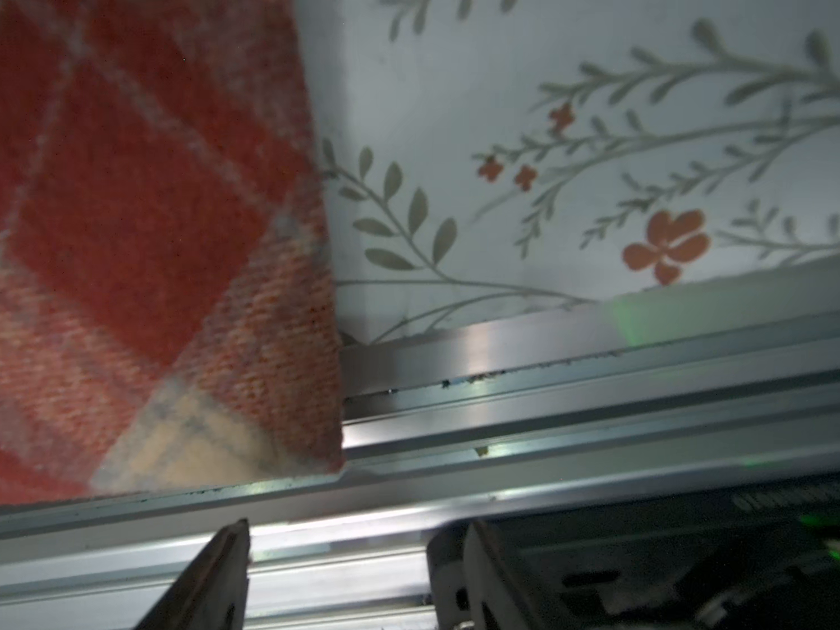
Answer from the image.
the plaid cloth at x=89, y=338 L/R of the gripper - left
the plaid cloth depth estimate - 3 in
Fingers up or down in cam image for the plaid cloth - up
